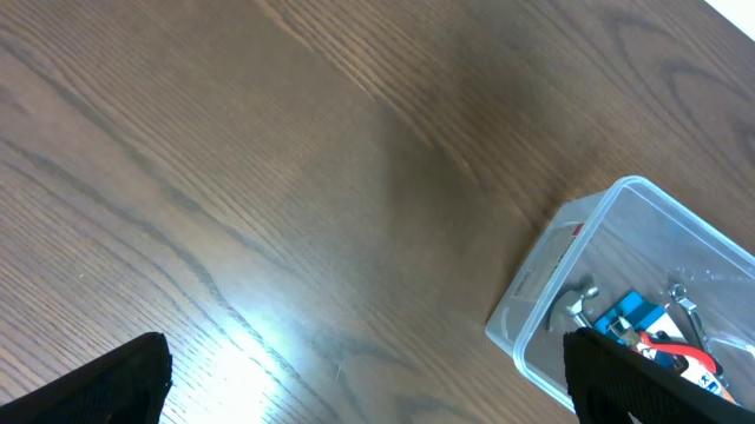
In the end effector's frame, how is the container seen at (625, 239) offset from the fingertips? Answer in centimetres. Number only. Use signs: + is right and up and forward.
(26.0, -13.1, 27.9)
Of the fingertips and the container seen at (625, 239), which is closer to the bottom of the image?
The fingertips
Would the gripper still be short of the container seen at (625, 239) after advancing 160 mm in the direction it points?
Yes
